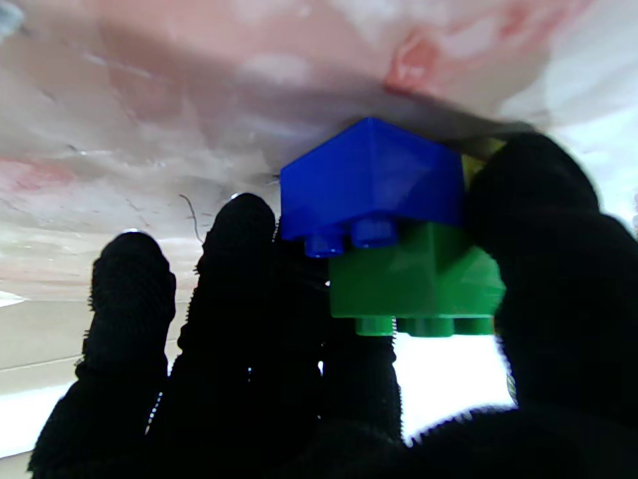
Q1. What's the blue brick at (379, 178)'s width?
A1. 0.025 m

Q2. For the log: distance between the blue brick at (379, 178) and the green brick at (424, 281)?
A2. 0.023 m

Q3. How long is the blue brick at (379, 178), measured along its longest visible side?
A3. 0.041 m

